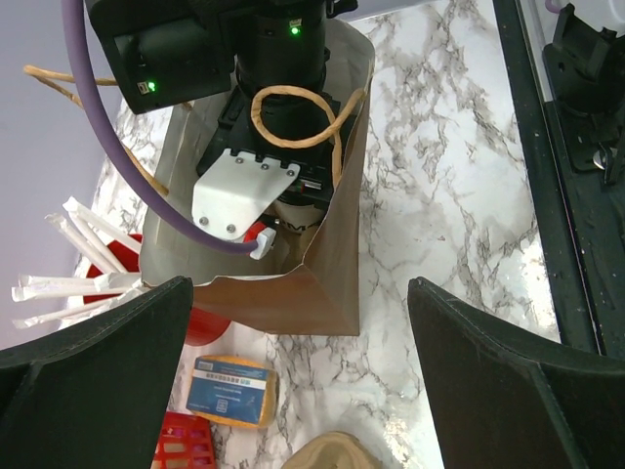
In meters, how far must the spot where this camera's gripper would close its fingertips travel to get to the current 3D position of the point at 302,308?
0.17

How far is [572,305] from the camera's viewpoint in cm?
40.8

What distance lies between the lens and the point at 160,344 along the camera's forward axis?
0.12 meters

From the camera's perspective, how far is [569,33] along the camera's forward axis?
1.274 feet

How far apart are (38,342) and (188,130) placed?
0.24 metres

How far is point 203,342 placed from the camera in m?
0.51

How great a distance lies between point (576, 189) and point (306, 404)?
40.8cm

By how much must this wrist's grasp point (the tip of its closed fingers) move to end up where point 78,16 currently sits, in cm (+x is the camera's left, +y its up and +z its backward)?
(8.7, 10.7, -0.1)

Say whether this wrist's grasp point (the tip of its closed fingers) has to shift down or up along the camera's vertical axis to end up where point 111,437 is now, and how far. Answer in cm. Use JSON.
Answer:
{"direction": "down", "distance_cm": 2.9}

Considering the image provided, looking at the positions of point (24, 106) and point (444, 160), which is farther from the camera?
point (24, 106)

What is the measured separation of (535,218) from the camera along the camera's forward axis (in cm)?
44.8

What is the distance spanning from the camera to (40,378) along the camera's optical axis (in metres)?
0.07

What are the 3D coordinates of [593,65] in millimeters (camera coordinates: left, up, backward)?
(-282, 175, -383)

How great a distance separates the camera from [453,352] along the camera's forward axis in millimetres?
102

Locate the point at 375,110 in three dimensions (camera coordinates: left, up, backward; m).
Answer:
(-0.091, 0.193, -0.574)

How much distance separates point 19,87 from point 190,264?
533 millimetres

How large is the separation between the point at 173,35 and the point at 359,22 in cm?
55.2

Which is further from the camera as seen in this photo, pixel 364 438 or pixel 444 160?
pixel 444 160

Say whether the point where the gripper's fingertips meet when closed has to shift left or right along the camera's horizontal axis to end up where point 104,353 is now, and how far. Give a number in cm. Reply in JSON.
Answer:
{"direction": "left", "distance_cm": 4.3}

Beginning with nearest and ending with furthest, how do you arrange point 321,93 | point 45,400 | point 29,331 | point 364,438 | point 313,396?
point 45,400 < point 321,93 < point 364,438 < point 313,396 < point 29,331

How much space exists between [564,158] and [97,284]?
0.57 meters

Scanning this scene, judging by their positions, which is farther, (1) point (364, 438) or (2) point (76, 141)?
(2) point (76, 141)

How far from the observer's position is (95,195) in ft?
2.31

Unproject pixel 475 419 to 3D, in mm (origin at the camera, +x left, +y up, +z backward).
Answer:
(-37, -42, -89)

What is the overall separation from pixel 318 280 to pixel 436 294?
0.13 meters

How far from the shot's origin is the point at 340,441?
37.1 centimetres

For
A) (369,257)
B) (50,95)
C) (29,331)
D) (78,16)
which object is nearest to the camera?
(78,16)
